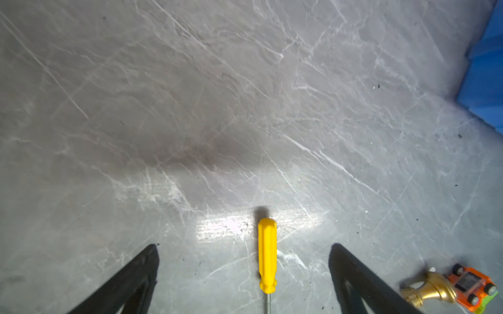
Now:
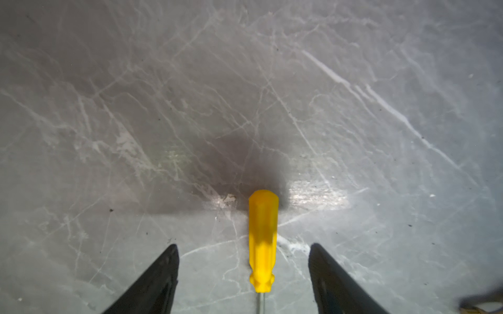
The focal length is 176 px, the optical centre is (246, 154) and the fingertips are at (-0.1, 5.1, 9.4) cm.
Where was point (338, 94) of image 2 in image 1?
[304, 156]
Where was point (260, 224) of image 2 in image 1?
[266, 239]
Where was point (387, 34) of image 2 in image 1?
[326, 124]
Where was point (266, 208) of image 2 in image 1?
[270, 229]
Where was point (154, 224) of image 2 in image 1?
[189, 251]
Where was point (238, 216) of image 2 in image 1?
[249, 238]
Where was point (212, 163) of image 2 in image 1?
[232, 203]
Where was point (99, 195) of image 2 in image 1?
[150, 234]
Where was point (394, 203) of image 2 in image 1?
[346, 218]
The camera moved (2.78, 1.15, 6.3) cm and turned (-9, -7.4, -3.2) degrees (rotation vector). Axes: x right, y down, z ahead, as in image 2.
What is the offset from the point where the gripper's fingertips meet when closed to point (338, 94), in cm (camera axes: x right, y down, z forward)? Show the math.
In image 1: (304, 156)
Lens distortion: small, but non-square pixels can throw off triangulation
Depth ≈ 10.0 cm
Right of the camera ≈ 5.2 cm
Down from the camera ≈ -3.2 cm
From the fingertips = (right, down, depth) − fingertips = (5.2, -3.2, 10.0) − (-0.1, 5.1, 9.4) = (5.3, -8.3, 0.6) cm
Is that point where the fingertips would close? no
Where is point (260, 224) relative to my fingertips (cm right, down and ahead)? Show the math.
In image 1: (266, 239)
Lens distortion: small
With the camera's turn undone = (266, 239) rotated by (9, 7.4, 3.2) degrees = (284, 210)
Parallax in x = 284 − 260 = 24 px
Pixels from centre = 284 − 246 = 38 px
Depth = (focal length × move right − pixels from centre × move ahead) ÷ parallax = (176 × 2.78 − 38 × 6.3) ÷ 24 = (489.28 − 239.4) ÷ 24 = 249.88 ÷ 24 = 10.4 cm
Right of the camera ≈ 0.8 cm
Down from the camera ≈ 3.9 cm
From the fingertips = (right, down, depth) − fingertips = (0.8, 3.9, 10.4) − (-0.1, 5.1, 9.4) = (0.9, -1.2, 1.0) cm
Is that point where the fingertips would close? maybe
